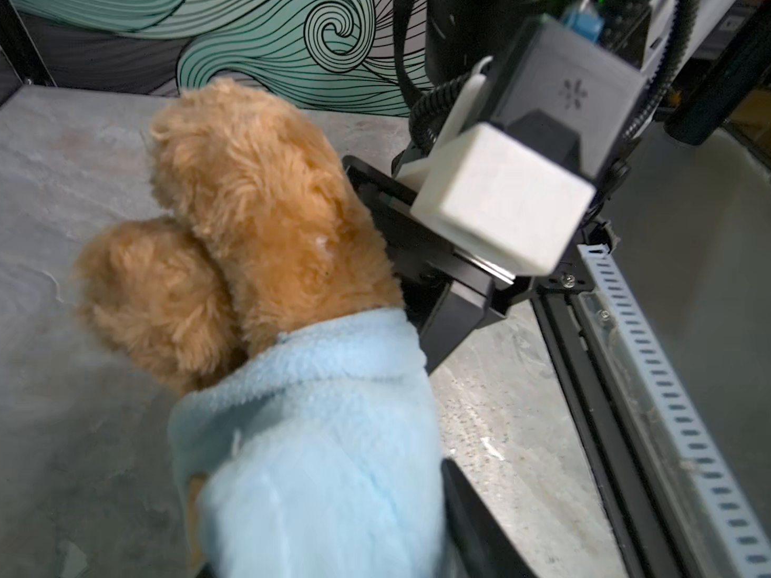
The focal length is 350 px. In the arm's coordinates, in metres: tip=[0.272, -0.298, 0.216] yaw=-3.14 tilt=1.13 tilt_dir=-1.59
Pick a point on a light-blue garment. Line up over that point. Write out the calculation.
Light-blue garment: pixel (340, 373)
Spot straight below the gripper: (344, 534)
Error right in the picture ≈ -0.006 m
Error up in the picture ≈ 0.020 m
Picture right, in the arm's axes = (cos(yaw), sin(yaw)) = (cos(-3.14), sin(-3.14)) = (-1.000, -0.002)
Picture up, in the arm's axes = (-sin(yaw), cos(yaw)) = (0.002, -1.000)
Move = error right × picture right + error up × picture up = -0.006 × (-1.000, -0.002) + 0.020 × (0.002, -1.000) = (0.006, -0.020) m
New position = tip + move = (0.272, -0.298) + (0.006, -0.020) = (0.278, -0.318) m
Length of the move = √(0.006² + (-0.020)²) = 0.021 m
Lined up before the move (within 0.02 m)? 0.021 ≥ 0.02, so no
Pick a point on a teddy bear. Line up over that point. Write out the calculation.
Teddy bear: pixel (246, 294)
Spot straight below the gripper: (344, 534)
Error right in the picture ≈ -0.034 m
Error up in the picture ≈ 0.041 m
Picture right, in the arm's axes = (cos(yaw), sin(yaw)) = (cos(-3.14), sin(-3.14)) = (-1.000, -0.002)
Picture up, in the arm's axes = (-sin(yaw), cos(yaw)) = (0.002, -1.000)
Move = error right × picture right + error up × picture up = -0.034 × (-1.000, -0.002) + 0.041 × (0.002, -1.000) = (0.034, -0.041) m
New position = tip + move = (0.272, -0.298) + (0.034, -0.041) = (0.306, -0.339) m
Length of the move = √(0.034² + (-0.041)²) = 0.053 m
Lined up before the move (within 0.02 m)? 0.053 ≥ 0.02, so no
